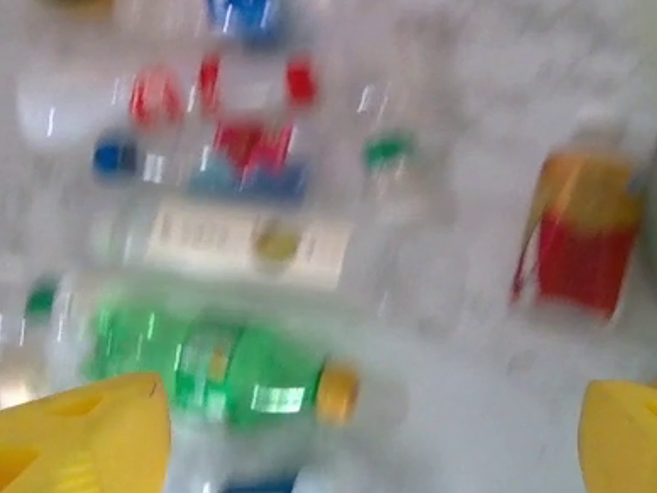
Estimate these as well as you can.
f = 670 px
Q1. For someone opposite the camera, to bring the green bottle at <237, 373> closer to the yellow cap at <339, 385>, should I say move it to your left or right?
(a) left
(b) right
A1. (a) left

Q2. Would moving the yellow cap at <339, 385> leftward in the camera view bring it horizontally closer to the green bottle at <237, 373>?
(a) no
(b) yes
A2. (b) yes

